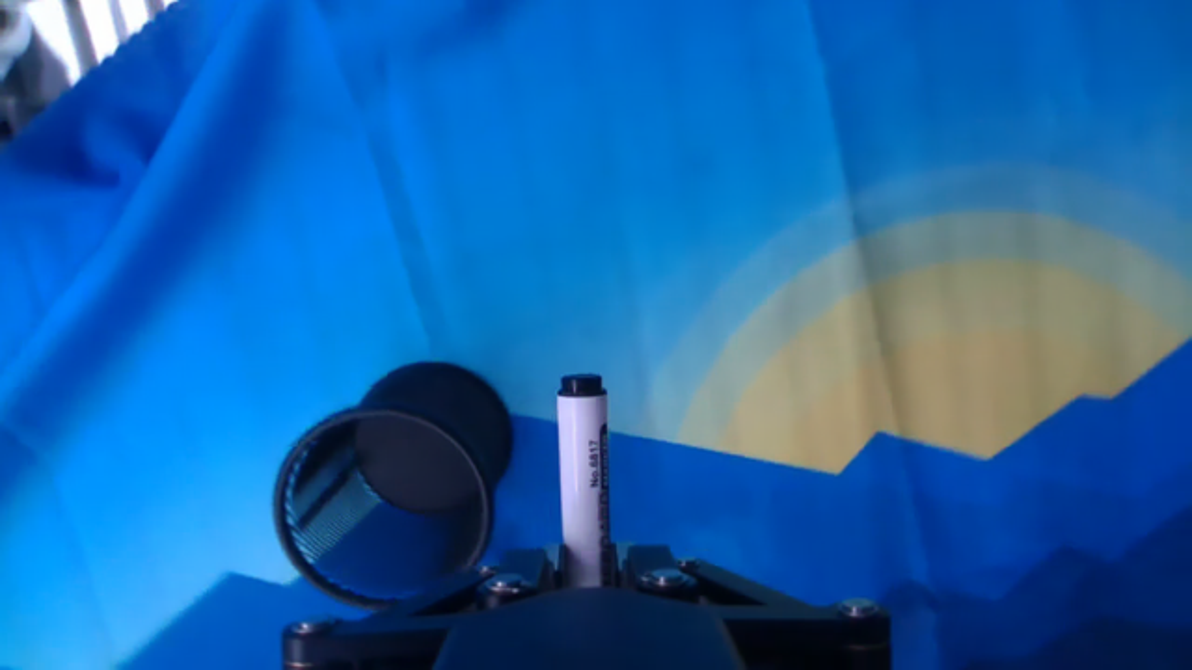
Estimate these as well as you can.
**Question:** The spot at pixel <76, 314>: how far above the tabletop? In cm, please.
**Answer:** 2.2 centimeters.

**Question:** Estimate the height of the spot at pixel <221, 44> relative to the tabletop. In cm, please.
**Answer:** 2.3 centimeters.

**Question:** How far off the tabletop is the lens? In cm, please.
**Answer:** 42.4 centimeters.

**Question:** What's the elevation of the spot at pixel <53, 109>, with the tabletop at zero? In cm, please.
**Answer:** 2.9 centimeters.

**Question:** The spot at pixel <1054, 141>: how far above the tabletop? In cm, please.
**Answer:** 0.0 centimeters.

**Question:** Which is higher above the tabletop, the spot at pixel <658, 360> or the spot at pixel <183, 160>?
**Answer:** The spot at pixel <183, 160>.

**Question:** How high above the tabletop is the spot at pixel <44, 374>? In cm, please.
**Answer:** 1.8 centimeters.

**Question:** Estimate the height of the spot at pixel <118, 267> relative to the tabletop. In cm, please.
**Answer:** 2.0 centimeters.

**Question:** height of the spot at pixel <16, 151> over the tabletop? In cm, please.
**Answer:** 3.3 centimeters.

